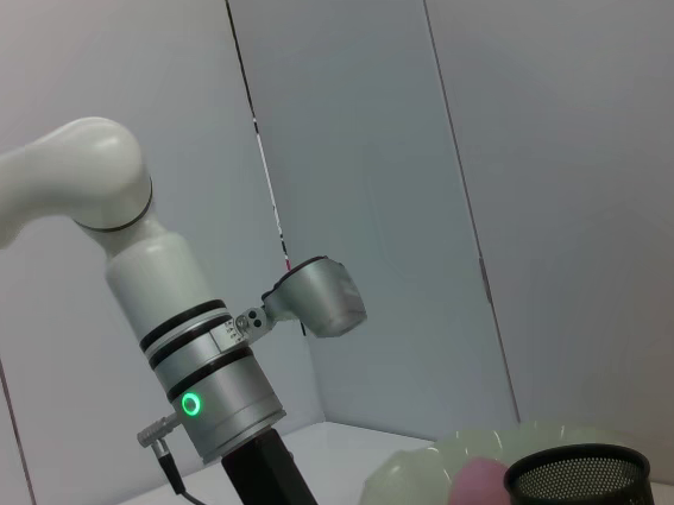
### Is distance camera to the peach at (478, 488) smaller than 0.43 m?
no

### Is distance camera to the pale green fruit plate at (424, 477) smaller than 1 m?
yes

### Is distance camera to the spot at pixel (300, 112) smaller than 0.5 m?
no

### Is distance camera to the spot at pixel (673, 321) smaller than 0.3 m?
no

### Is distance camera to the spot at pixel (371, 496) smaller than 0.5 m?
no

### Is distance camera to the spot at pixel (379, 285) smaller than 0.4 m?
no

